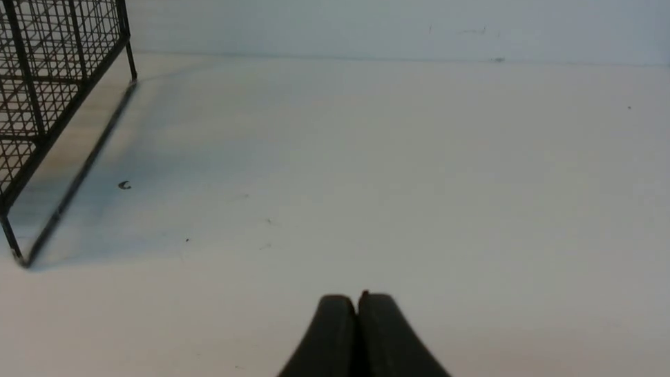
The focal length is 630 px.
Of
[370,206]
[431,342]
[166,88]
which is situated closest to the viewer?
[431,342]

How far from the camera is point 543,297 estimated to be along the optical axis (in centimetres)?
34.4

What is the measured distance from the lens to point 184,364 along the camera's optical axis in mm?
300

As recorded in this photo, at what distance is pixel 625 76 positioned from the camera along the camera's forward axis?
0.586 m

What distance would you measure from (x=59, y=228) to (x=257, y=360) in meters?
0.162

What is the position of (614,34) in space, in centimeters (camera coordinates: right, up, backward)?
(26.2, 14.5, -58.7)

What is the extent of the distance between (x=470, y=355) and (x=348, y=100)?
0.279 metres

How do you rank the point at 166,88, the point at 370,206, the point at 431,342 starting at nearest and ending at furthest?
the point at 431,342 → the point at 370,206 → the point at 166,88

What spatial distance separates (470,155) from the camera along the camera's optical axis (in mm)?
465

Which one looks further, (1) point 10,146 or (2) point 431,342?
(1) point 10,146

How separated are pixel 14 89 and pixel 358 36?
0.976 ft

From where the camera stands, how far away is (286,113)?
1.677ft

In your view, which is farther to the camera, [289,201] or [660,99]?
[660,99]

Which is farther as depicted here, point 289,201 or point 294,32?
point 294,32

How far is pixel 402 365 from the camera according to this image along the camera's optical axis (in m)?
0.088

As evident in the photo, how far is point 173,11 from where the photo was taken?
578 mm

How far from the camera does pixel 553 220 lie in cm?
40.3

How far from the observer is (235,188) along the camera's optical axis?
42.1cm

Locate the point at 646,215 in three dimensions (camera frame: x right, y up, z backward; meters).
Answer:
(0.203, -0.017, -0.410)

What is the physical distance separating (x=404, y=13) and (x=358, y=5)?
44 millimetres

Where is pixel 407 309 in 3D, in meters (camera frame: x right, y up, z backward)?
(0.038, -0.065, -0.334)

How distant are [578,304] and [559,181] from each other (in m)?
0.121

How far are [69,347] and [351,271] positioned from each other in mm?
150
